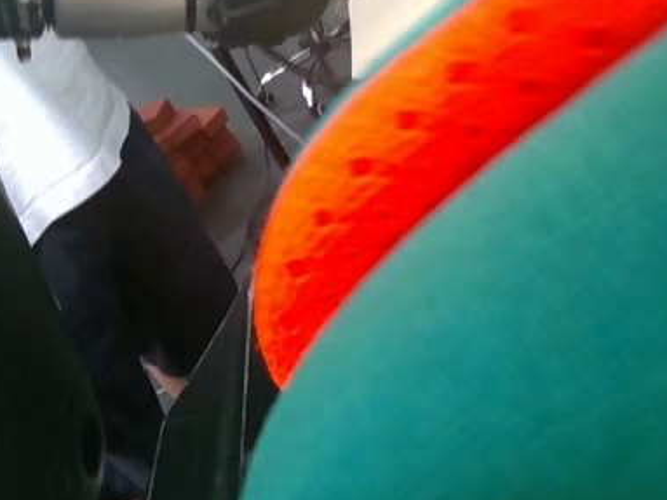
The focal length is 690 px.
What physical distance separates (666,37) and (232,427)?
52 mm

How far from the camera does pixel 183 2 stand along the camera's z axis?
33.3 cm

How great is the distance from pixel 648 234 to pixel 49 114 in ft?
2.476

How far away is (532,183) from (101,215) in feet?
2.551

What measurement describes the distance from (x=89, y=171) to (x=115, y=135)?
0.058m

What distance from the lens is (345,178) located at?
6.5 cm

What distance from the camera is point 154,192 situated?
830 mm

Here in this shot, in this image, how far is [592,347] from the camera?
52 mm

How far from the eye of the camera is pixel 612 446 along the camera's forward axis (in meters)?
0.053

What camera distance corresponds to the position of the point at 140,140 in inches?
31.97

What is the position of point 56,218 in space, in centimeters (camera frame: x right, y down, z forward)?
(-30.4, -3.5, 73.5)

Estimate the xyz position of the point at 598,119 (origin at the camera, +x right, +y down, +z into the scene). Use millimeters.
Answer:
(20, -10, 53)

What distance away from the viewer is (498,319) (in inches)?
2.10

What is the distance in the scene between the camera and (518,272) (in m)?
0.053

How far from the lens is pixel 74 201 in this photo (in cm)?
73.2

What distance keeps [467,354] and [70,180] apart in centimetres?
74.5

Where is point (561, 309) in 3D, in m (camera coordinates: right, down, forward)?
(0.017, 0.004, 0.053)
